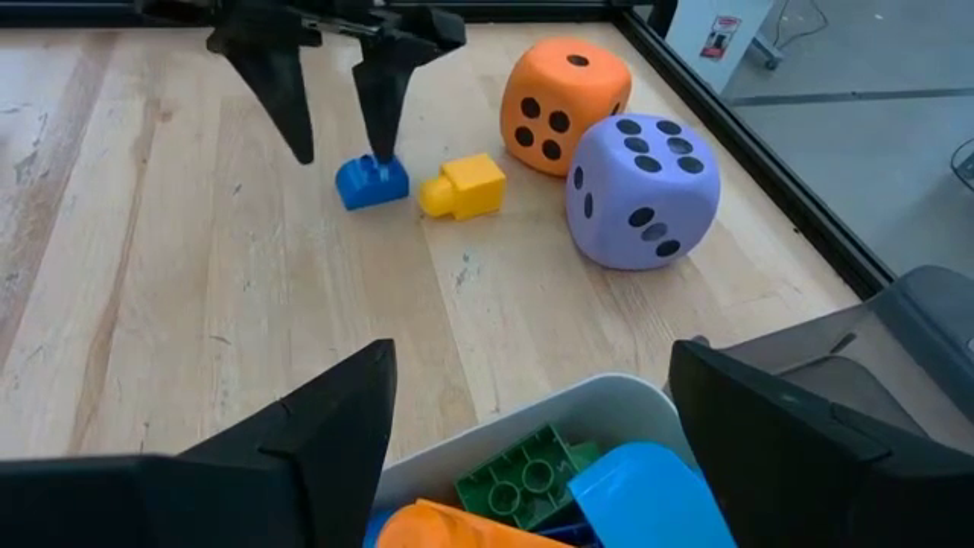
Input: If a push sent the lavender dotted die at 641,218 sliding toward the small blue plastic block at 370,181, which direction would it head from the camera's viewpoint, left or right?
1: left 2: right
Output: 1
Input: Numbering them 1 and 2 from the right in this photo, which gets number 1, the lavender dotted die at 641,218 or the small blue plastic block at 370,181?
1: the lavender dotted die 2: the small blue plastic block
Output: 1
